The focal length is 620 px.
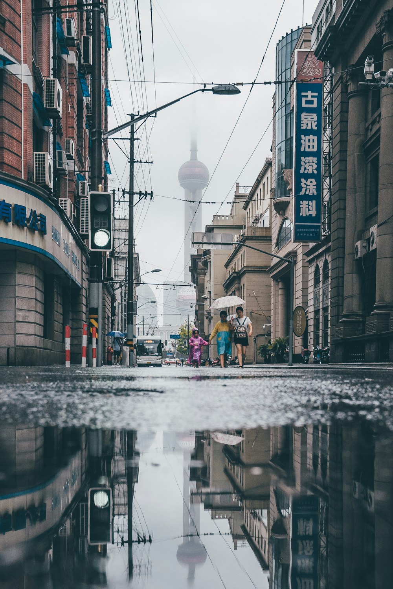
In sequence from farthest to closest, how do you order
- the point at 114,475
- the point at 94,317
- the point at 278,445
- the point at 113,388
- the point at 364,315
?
the point at 364,315, the point at 94,317, the point at 113,388, the point at 278,445, the point at 114,475

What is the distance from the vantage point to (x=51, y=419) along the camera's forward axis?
287 centimetres

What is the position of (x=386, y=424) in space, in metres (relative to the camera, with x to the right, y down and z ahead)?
(0.83, 0.57, 2.70)

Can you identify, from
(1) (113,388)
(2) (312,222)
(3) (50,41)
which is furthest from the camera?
(2) (312,222)

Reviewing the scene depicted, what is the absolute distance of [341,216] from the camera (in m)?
30.6

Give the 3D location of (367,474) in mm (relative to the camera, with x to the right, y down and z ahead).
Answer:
(453, 476, 1629)

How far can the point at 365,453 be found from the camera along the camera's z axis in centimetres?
195

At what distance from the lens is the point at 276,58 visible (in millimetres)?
54562

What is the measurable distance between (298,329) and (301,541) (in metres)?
39.0

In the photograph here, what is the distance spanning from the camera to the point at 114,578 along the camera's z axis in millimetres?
1046

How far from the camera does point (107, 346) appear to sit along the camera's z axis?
172 ft

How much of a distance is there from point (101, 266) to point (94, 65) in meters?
5.28

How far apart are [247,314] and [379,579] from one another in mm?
66940

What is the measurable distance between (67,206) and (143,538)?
26.0 meters

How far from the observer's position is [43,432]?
2422 millimetres

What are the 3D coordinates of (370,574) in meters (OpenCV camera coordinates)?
(0.28, 0.46, 1.01)

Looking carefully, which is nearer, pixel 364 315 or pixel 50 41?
pixel 50 41

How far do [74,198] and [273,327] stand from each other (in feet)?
104

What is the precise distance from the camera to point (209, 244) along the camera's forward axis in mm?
46719

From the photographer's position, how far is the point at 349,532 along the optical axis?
3.86 feet

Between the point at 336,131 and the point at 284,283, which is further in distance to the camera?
the point at 284,283

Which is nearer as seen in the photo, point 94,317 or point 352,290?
point 94,317

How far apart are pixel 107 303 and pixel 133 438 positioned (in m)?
53.5
